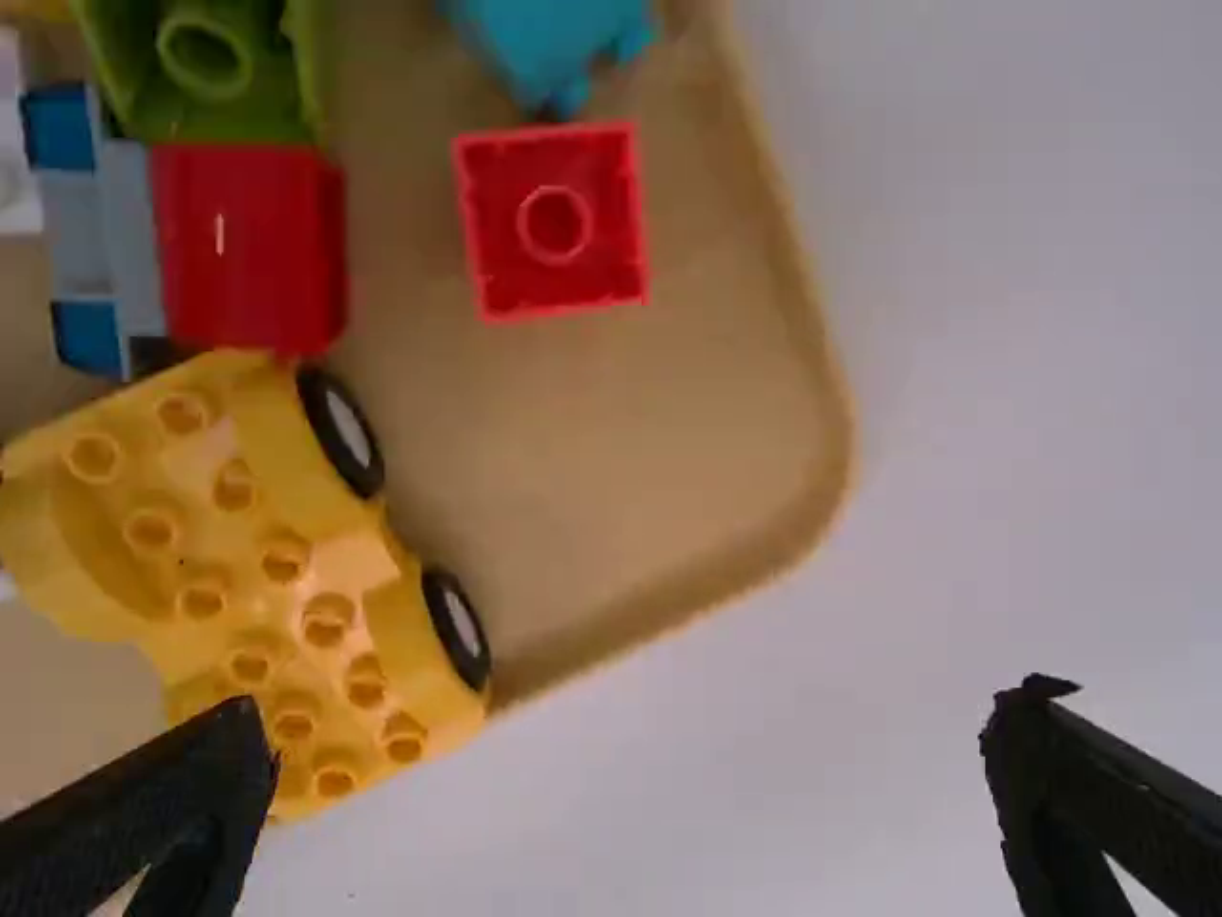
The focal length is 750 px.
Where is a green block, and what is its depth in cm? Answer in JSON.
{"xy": [209, 60], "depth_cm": 11.9}
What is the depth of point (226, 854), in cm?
8.4
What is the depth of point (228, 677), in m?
0.148
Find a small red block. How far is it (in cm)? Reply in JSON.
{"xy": [552, 224], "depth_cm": 13.4}
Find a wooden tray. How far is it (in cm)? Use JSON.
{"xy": [661, 430], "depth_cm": 17.2}
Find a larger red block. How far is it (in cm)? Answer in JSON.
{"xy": [251, 247], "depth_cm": 12.2}
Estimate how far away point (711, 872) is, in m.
0.220
